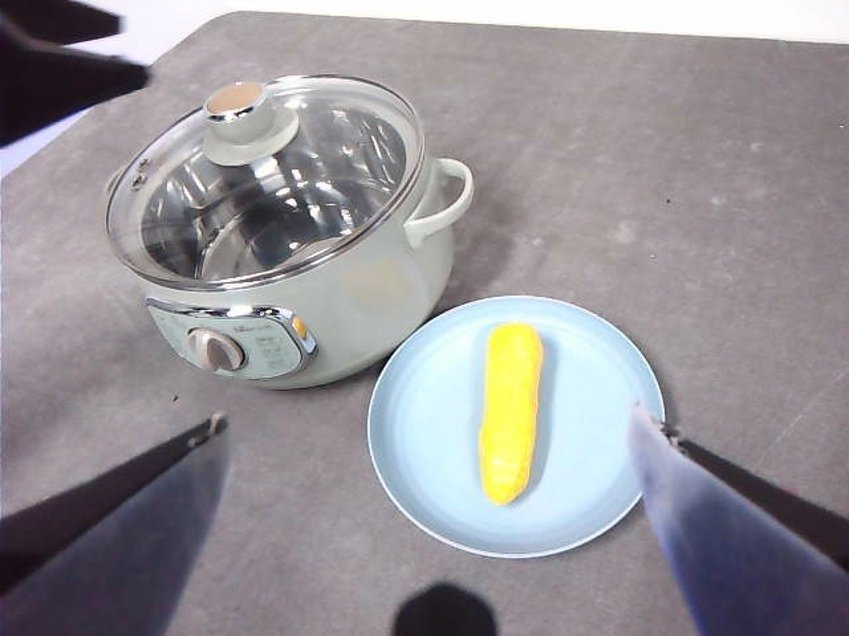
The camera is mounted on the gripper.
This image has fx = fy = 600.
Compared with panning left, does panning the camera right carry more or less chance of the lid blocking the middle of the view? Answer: less
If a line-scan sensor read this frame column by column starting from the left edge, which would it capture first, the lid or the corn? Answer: the lid
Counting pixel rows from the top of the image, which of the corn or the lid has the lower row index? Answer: the lid
